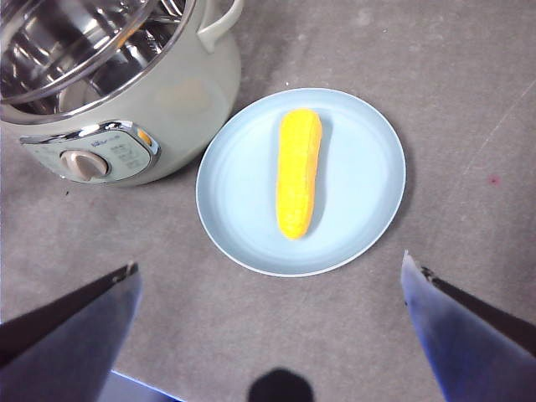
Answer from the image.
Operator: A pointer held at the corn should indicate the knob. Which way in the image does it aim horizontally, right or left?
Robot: left
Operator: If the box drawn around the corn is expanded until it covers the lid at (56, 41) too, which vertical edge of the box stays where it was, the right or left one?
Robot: right
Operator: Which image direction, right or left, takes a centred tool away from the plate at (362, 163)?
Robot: left
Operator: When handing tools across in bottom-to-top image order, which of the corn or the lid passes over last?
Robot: the lid
